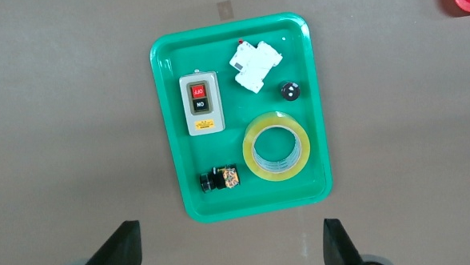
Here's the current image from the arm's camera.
If the gripper needs to reach the tape, does it go right or left from the camera's viewpoint?
right

Answer true or false: in the wrist camera view, the gripper is to the right of the tape.
false

